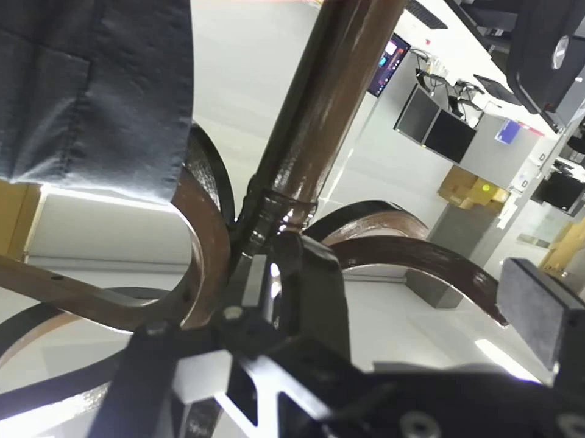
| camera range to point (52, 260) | 236 cm |
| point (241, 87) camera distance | 247 cm |
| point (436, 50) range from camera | 272 cm |
